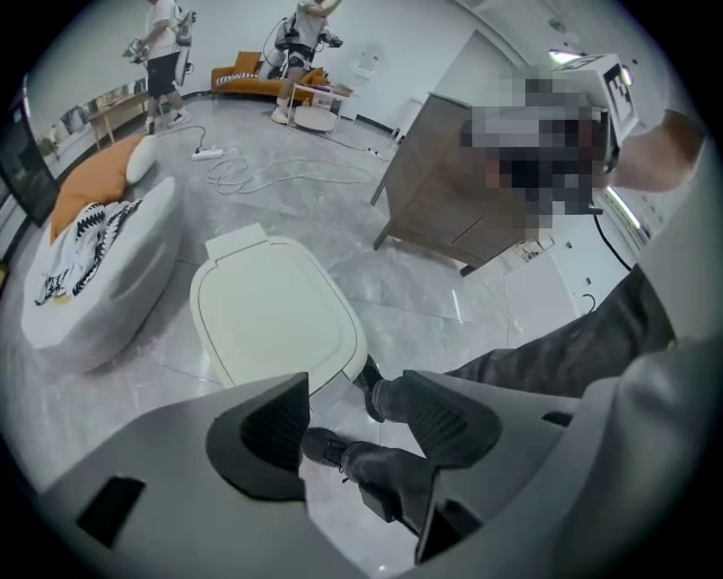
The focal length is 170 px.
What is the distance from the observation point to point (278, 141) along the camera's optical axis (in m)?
1.097

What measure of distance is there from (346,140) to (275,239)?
6.633ft

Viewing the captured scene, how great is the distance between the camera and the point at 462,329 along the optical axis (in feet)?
3.101

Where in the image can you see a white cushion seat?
(124, 283)

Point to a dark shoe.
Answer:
[329, 449]

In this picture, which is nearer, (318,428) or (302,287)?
(302,287)

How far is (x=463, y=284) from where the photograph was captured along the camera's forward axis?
3.761ft

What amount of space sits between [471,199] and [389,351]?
2.491 ft

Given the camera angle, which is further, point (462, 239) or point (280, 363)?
point (462, 239)

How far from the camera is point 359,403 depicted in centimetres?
57.4

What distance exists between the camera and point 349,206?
1013mm

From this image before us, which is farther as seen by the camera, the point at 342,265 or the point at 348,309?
the point at 342,265

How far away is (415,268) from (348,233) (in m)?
0.448

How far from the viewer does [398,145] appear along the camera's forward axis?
2169mm

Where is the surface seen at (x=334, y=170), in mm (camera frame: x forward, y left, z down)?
(1151, 172, -938)

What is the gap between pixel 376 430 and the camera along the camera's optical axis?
0.550 meters

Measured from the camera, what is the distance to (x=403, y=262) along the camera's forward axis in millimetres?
976

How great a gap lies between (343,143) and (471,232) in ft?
5.329

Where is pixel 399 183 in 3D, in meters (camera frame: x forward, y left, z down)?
(0.748, -0.209, -0.532)
